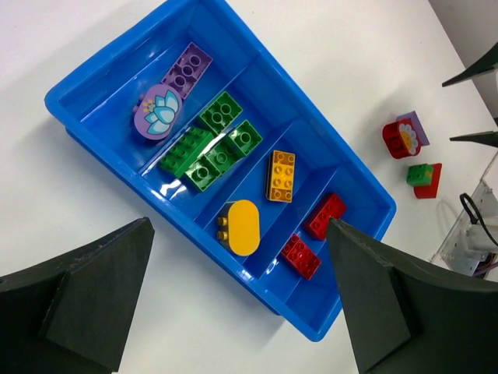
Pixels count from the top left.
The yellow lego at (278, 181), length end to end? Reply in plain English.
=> It's 0.063 metres long.
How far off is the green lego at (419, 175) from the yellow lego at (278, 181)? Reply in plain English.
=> It's about 0.269 metres.
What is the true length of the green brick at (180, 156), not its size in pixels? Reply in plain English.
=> It's about 0.060 metres long.
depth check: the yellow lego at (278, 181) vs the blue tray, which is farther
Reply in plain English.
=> That would be the yellow lego.
